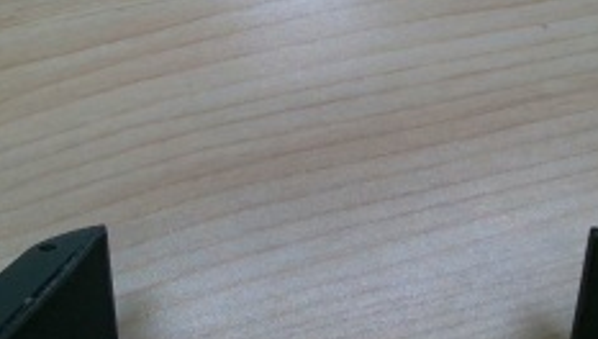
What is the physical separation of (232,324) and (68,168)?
0.051 m

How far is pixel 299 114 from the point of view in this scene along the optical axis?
0.129 meters

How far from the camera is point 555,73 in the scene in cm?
13.6

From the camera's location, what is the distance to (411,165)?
12.1 cm

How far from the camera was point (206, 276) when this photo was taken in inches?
4.21

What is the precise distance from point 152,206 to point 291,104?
39 mm

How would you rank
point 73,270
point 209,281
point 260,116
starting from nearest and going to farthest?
point 73,270, point 209,281, point 260,116

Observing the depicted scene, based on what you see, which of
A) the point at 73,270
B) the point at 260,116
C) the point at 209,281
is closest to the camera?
the point at 73,270

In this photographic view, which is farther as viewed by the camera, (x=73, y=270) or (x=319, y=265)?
(x=319, y=265)

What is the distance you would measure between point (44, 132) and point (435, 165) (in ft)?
0.285

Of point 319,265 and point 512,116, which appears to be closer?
point 319,265

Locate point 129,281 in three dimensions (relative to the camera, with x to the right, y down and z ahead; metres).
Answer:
(-0.033, 0.022, 0.106)

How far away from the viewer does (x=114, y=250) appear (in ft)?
0.361

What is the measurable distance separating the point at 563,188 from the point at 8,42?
135 mm

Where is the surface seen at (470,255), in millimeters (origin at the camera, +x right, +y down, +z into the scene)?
(34, 17, 110)

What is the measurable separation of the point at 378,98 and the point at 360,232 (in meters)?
0.035

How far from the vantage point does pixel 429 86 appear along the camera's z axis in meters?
0.134

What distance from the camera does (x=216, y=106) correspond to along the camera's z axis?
13.0 centimetres

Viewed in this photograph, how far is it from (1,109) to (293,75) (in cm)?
6.8

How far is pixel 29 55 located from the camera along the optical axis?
0.455 ft

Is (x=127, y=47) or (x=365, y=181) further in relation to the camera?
(x=127, y=47)

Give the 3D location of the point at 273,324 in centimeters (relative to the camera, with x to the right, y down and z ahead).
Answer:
(-0.5, 2.9, 10.2)

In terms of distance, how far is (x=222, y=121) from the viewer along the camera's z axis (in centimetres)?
12.8
